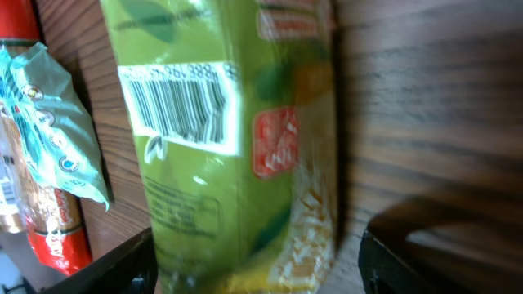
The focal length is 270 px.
Question: How far the fingers are from the teal packet located at column 38, row 98?
(A) 18.3 centimetres
(B) 9.8 centimetres
Answer: (A)

